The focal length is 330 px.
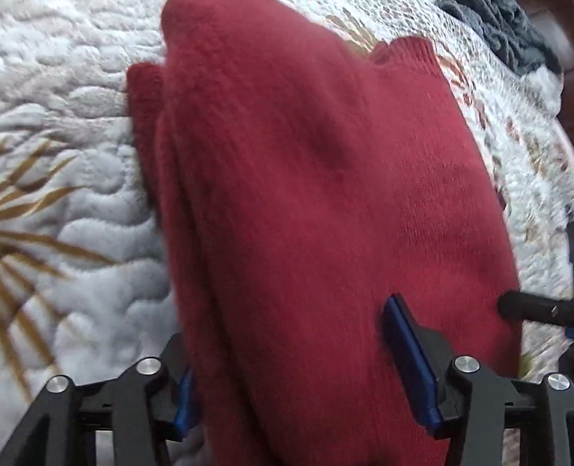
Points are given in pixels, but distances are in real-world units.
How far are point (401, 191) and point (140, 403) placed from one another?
139 millimetres

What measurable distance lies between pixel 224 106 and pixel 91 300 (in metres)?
0.083

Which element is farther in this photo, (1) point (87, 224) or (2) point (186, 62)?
(1) point (87, 224)

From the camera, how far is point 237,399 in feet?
0.262

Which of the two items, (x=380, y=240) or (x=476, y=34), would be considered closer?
(x=380, y=240)

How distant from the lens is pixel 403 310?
101 mm

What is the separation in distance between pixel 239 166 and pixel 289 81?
0.126ft

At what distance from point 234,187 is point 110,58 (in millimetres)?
120

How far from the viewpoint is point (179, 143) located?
0.271 ft

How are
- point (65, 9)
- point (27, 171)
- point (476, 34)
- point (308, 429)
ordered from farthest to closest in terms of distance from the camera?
1. point (476, 34)
2. point (65, 9)
3. point (27, 171)
4. point (308, 429)

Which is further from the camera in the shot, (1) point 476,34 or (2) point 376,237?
(1) point 476,34

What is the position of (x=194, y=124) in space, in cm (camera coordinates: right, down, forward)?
(-2.4, -2.7, 8.0)

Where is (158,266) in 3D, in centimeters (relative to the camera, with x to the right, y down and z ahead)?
(-5.1, 1.3, 12.3)

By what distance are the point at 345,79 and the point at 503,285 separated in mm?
161

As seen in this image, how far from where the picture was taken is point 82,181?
11.2 centimetres

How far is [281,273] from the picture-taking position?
0.271ft

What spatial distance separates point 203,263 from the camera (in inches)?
3.27

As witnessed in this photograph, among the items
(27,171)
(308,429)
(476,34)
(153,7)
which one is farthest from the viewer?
(476,34)

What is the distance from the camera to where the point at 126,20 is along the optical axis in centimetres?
14.5

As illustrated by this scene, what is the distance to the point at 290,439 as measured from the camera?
0.076m

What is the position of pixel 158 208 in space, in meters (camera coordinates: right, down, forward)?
(-0.051, -0.009, 0.126)

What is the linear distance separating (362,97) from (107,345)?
15.2cm

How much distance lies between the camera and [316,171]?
0.104m
